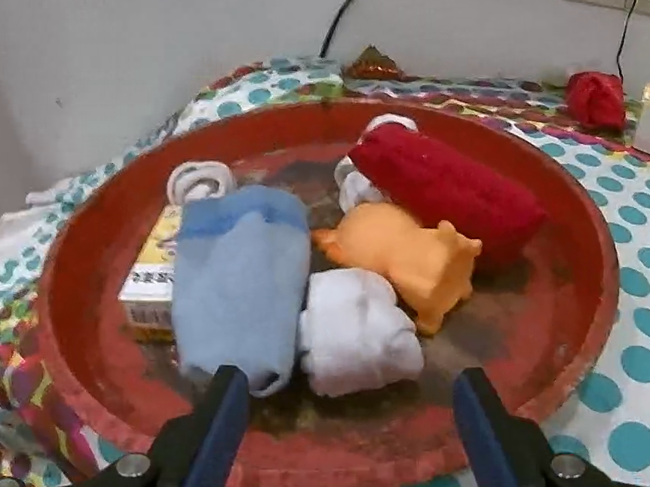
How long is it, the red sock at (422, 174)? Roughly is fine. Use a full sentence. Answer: Along its longest axis, the red sock at (422, 174) measures 98 millimeters.
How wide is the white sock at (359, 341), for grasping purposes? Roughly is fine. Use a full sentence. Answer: A gripper closing on the white sock at (359, 341) needs an opening of about 44 millimeters.
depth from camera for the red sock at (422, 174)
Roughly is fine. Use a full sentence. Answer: The range from the camera to the red sock at (422, 174) is 223 millimeters.
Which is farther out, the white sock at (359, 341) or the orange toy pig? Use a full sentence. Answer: Between the orange toy pig and the white sock at (359, 341), the one that lies farther from the camera is the orange toy pig.
